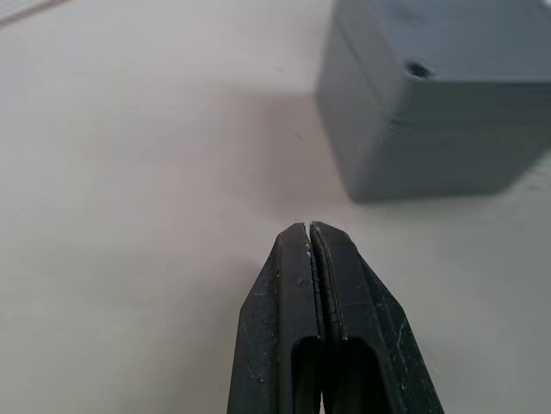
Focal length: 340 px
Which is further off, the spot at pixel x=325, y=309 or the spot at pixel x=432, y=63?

The spot at pixel x=432, y=63 sits farther back.

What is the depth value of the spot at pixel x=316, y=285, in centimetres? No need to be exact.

Around 7 cm.

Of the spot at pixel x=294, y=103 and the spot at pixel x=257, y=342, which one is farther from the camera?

Probably the spot at pixel x=294, y=103.

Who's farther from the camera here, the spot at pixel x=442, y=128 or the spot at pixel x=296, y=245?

I'd go with the spot at pixel x=442, y=128.

